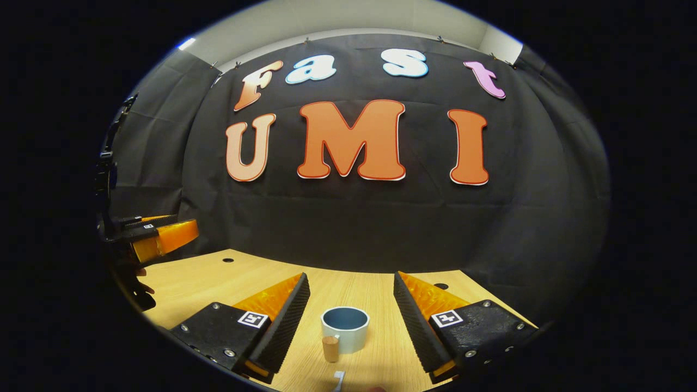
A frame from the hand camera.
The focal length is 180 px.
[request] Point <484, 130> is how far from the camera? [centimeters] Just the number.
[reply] 42.3
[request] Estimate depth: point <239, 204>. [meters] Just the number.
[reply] 0.682
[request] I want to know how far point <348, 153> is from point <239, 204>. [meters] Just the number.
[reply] 0.550
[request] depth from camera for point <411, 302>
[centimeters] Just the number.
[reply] 9.3
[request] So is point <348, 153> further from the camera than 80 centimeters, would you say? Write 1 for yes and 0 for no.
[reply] 0
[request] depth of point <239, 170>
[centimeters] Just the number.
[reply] 65.5
